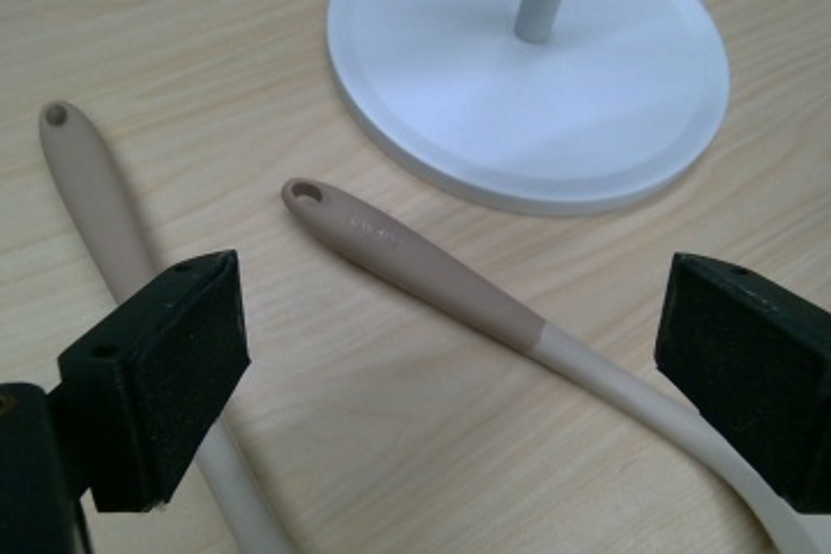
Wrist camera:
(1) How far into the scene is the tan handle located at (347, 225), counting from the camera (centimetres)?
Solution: It's 19.9 cm away.
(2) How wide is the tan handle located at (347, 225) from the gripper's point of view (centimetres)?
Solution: Approximately 2.0 cm.
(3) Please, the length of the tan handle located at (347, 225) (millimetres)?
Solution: I make the tan handle located at (347, 225) about 116 mm.
